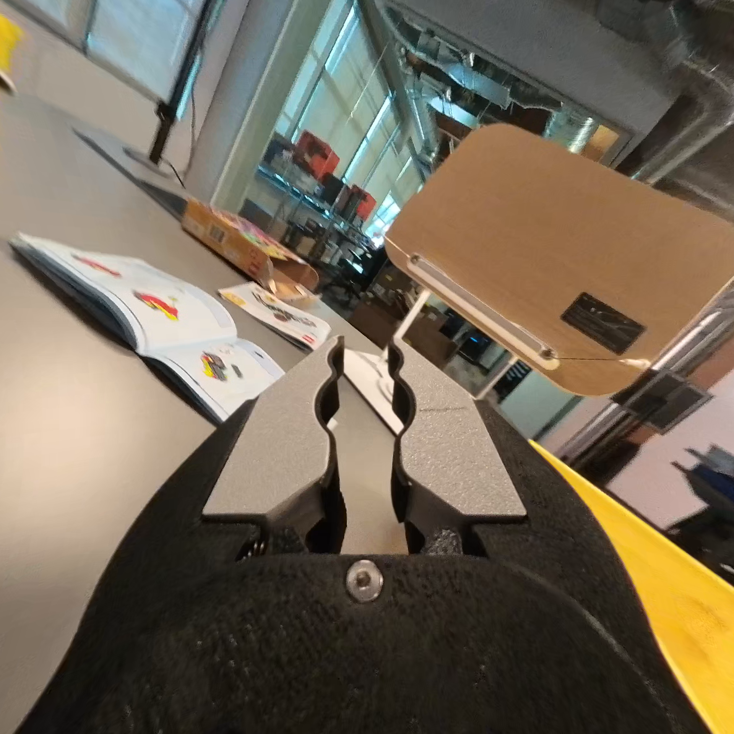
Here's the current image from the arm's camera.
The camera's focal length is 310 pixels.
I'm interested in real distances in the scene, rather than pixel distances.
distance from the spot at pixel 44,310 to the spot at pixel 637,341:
0.51 m
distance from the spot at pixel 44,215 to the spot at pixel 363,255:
4.28 m
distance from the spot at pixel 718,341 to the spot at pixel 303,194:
4.29 m
